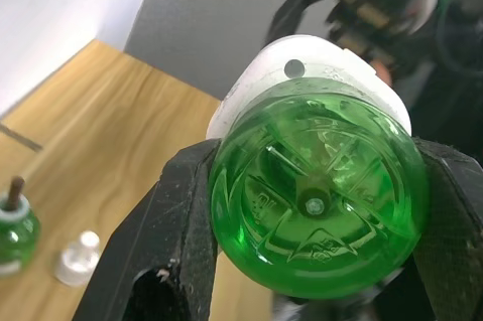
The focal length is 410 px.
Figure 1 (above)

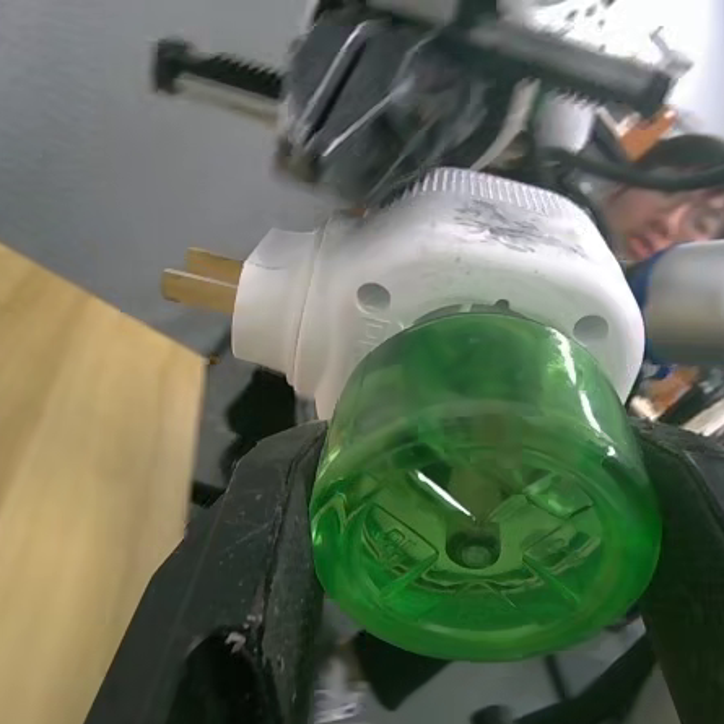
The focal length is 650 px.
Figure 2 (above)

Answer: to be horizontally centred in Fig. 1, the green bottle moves left.
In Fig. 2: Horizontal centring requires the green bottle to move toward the left.
